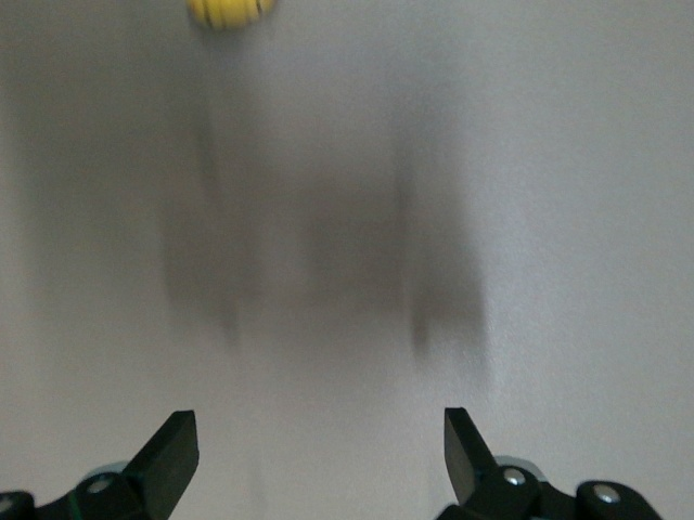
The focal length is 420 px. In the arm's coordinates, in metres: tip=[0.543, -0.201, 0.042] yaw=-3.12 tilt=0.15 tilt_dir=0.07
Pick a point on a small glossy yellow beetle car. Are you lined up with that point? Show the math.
Small glossy yellow beetle car: at (220, 16)
Going straight down, the gripper lands at: (338, 375)
Gap right in the picture ≈ -0.050 m
Gap up in the picture ≈ 0.165 m
Picture right, in the arm's axes = (cos(yaw), sin(yaw)) = (cos(-3.12), sin(-3.12)) = (-1.000, -0.022)
Picture up, in the arm's axes = (-sin(yaw), cos(yaw)) = (0.022, -1.000)
Move = gap right * picture right + gap up * picture up = -0.050 * (-1.000, -0.022) + 0.165 * (0.022, -1.000) = (0.054, -0.164) m
Goal = tip + move = (0.543, -0.201) + (0.054, -0.164) = (0.597, -0.365) m
Distance to move = sqrt(0.054^2 + (-0.164)^2) = 0.173 m
Lined up (within 0.02 m)? 0.173 >= 0.02, so no
